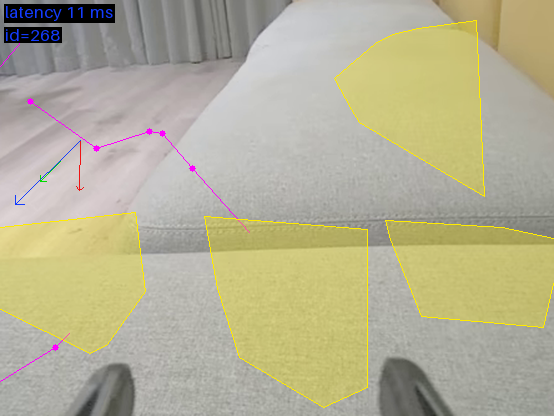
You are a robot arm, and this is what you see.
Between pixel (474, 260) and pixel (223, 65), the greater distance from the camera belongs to pixel (223, 65).
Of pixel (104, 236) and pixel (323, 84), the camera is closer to pixel (323, 84).
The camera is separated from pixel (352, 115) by 0.81m.
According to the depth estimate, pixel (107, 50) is 3.90m from the camera.
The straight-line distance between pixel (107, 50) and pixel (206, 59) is 0.61m.
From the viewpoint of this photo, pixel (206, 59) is 3.84m away.
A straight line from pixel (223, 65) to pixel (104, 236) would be 2.27m long.
